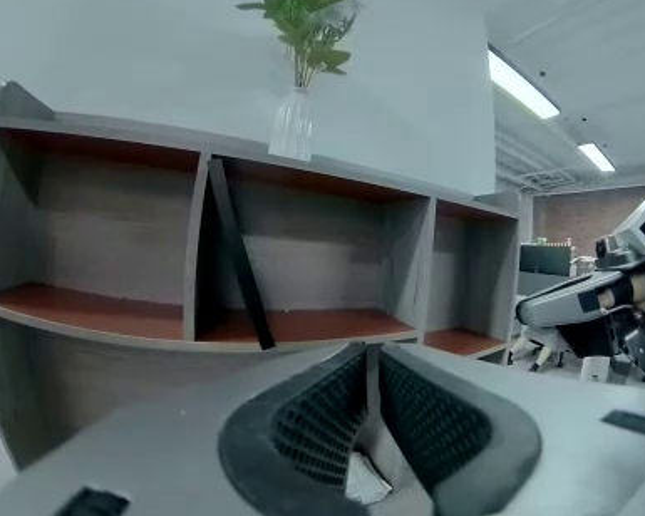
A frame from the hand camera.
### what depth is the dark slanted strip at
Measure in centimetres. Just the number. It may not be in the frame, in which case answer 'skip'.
26.3

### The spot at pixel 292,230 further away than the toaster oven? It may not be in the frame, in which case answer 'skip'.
skip

